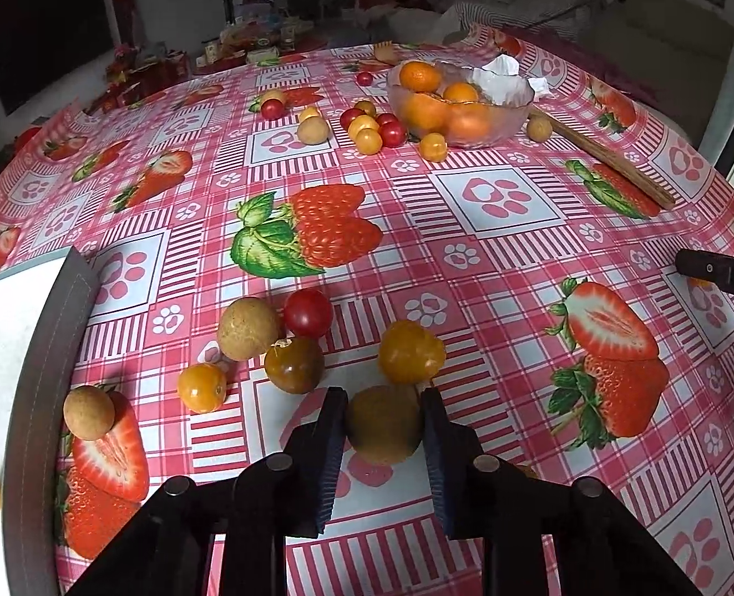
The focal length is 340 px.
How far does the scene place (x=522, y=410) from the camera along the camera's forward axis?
0.123m

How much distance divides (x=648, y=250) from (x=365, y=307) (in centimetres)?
20.3

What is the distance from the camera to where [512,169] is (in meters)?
0.230

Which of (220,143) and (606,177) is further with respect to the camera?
(220,143)

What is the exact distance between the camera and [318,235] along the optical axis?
0.189 meters

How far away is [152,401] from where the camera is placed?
12.9 centimetres

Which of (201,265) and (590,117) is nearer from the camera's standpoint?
(201,265)

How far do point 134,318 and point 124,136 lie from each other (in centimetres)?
36.3

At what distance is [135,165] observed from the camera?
10.98 inches

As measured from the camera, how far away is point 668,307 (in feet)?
0.490

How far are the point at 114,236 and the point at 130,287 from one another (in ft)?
0.224

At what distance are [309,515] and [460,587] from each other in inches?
2.75

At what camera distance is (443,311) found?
15.4 centimetres

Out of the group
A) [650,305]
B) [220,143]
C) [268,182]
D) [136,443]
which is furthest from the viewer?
[220,143]

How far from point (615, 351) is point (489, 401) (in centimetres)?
7.5

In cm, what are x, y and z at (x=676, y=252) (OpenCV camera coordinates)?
(23.4, -3.8, 17.9)

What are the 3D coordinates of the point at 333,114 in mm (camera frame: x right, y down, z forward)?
(-34, -178, 298)

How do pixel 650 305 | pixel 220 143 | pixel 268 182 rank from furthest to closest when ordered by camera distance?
1. pixel 220 143
2. pixel 268 182
3. pixel 650 305

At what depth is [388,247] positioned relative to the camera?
0.180 meters

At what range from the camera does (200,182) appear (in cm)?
23.7

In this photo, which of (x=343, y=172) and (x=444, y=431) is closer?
(x=444, y=431)

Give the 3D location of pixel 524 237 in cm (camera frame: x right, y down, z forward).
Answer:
(9.2, -3.6, 18.5)

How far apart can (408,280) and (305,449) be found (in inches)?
3.98
